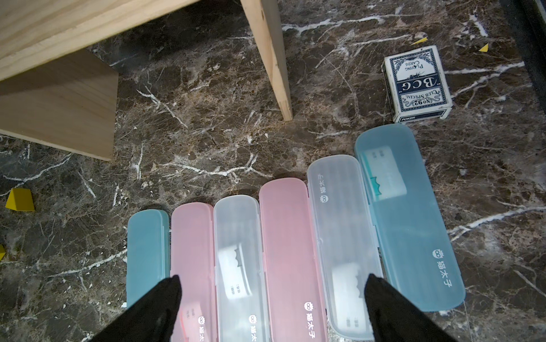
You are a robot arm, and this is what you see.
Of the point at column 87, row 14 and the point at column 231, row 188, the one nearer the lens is the point at column 87, row 14.
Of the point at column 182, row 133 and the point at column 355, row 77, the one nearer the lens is the point at column 355, row 77.
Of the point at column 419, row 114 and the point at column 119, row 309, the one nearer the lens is the point at column 419, row 114.
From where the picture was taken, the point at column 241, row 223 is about 299 millimetres away.
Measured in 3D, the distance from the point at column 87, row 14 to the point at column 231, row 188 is 240 millimetres.
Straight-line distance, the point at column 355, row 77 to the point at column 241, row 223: 283 millimetres.
